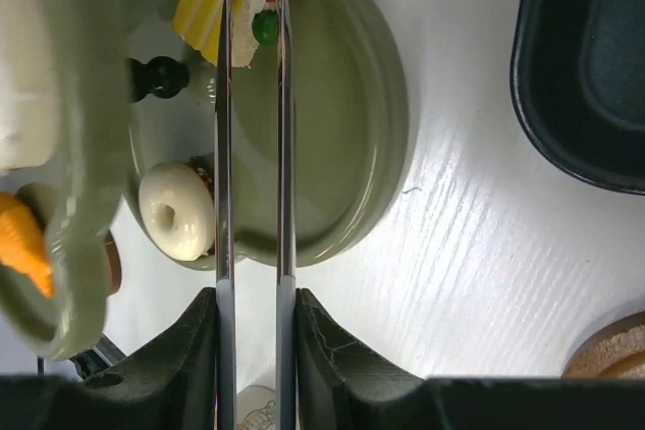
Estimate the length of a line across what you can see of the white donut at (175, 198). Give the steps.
Physical size: about 6.6 cm
Edges: (168, 162), (187, 259)
Apparent size = sqrt((187 - 168)^2 + (259 - 162)^2) = 99 px
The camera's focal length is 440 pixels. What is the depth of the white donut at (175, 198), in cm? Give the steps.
Distance = focal length * physical size / apparent size = 440 * 6.6 / 99 = 29.3 cm
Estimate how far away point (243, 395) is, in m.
0.34
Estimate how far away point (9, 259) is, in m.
0.19
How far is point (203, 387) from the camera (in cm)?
9.0
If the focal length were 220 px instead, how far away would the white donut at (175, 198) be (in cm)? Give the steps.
Distance = focal length * physical size / apparent size = 220 * 6.6 / 99 = 14.7 cm
